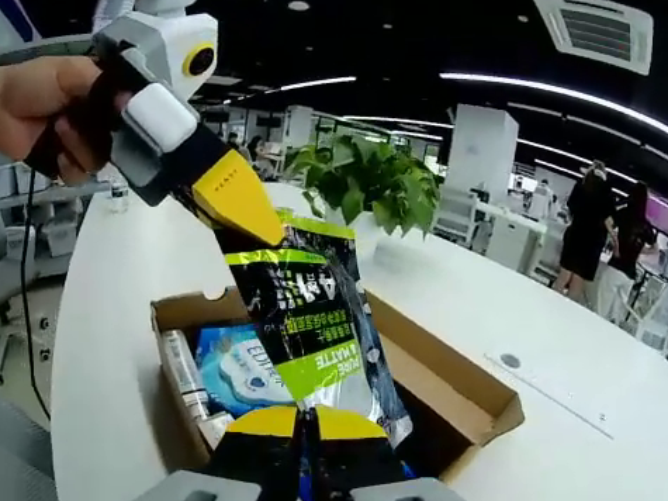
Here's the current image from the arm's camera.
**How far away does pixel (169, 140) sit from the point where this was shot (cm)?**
10.2 cm.

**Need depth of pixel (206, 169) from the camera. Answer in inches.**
4.5 in.

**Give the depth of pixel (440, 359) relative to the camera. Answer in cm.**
34.4 cm.

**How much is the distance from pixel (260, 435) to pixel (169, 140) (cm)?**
11.6 cm.

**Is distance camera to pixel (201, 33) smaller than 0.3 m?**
Yes.

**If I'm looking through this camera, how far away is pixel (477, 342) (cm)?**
45.5 cm.

